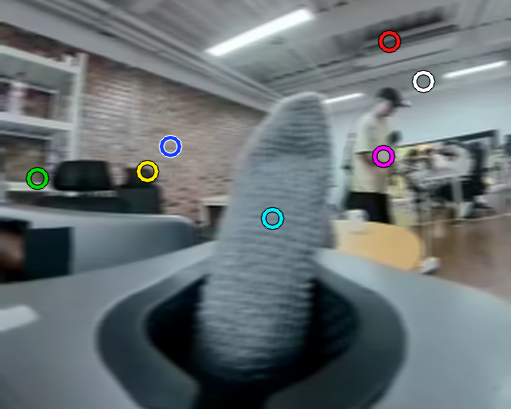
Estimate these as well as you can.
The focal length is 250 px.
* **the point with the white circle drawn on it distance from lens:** 385 cm
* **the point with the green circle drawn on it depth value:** 174 cm
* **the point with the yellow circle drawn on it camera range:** 214 cm
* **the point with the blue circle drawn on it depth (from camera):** 294 cm
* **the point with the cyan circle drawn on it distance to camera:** 6 cm
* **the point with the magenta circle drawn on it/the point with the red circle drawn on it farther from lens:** the point with the red circle drawn on it
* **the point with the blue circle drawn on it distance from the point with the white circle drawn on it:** 474 cm
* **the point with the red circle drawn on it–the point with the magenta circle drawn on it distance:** 217 cm
